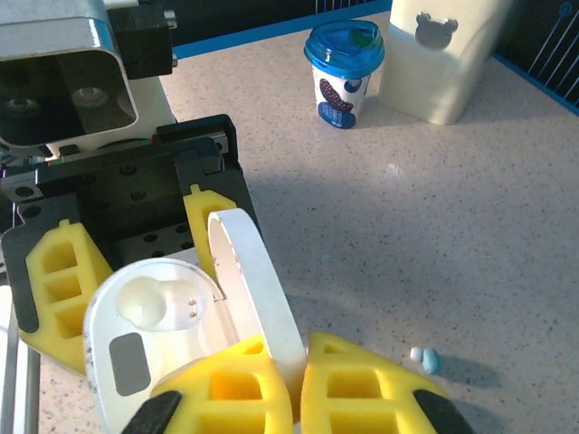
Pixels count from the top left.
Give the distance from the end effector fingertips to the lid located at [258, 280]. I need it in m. Close to 0.025 meters.
